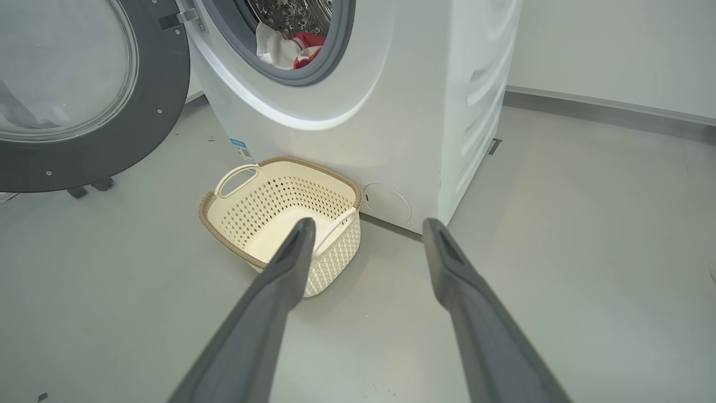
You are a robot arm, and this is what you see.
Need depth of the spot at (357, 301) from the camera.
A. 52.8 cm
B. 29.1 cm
A
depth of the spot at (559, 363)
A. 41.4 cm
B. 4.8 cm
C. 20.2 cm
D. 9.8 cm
A
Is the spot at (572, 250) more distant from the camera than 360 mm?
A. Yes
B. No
A
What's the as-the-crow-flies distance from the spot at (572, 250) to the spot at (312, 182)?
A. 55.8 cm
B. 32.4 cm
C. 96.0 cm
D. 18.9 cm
A
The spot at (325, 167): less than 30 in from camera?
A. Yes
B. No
A
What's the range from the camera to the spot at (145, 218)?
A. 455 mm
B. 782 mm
B
